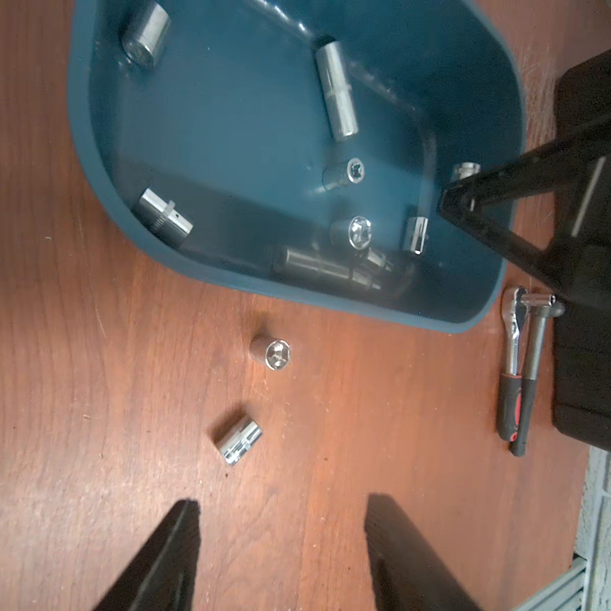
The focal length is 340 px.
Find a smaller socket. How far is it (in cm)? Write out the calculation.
Position in the image: (346, 172)
Opposite edges: (322, 178), (364, 168)
Span in pixels = √((364 − 322)² + (178 − 168)²) = 43 px
Physical span ≈ 2.7 cm
Distance from the camera = focal length × physical span / span in pixels = 340 × 2.7 / 43 = 21.3 cm
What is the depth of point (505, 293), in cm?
35.1
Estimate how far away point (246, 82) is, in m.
0.191
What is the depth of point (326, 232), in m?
0.228
